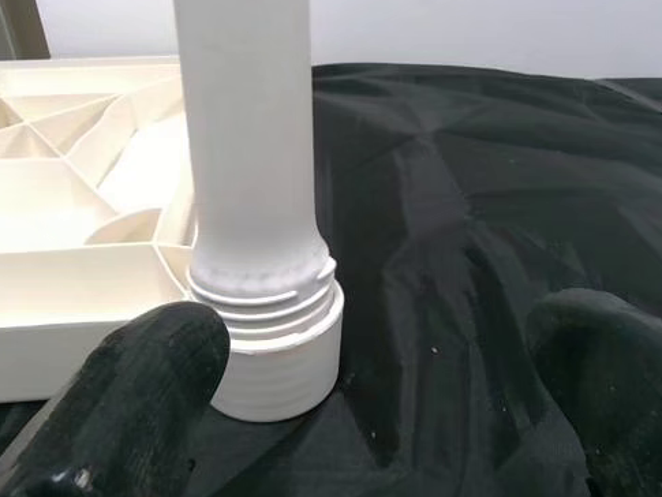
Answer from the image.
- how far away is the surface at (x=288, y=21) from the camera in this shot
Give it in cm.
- about 12.6 centimeters
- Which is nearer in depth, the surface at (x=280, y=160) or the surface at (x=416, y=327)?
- the surface at (x=280, y=160)
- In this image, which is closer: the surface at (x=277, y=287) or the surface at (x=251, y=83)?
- the surface at (x=251, y=83)
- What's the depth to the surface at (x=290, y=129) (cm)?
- about 13.7 centimeters
